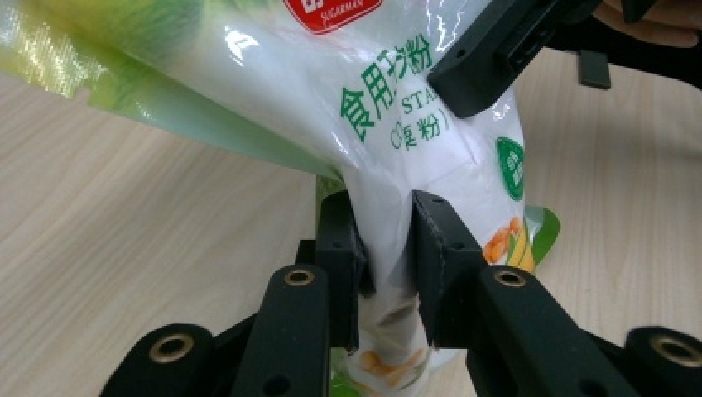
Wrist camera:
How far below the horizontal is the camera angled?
Approximately 55°
